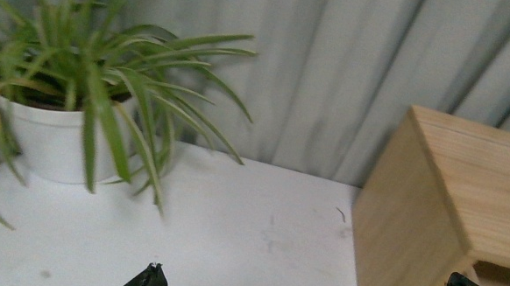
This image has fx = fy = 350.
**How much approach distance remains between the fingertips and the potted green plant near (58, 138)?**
0.333 m

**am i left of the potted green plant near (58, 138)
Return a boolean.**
false

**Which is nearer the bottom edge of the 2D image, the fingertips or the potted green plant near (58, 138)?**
the fingertips

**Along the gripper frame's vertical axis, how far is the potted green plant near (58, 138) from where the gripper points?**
down 0.085 m

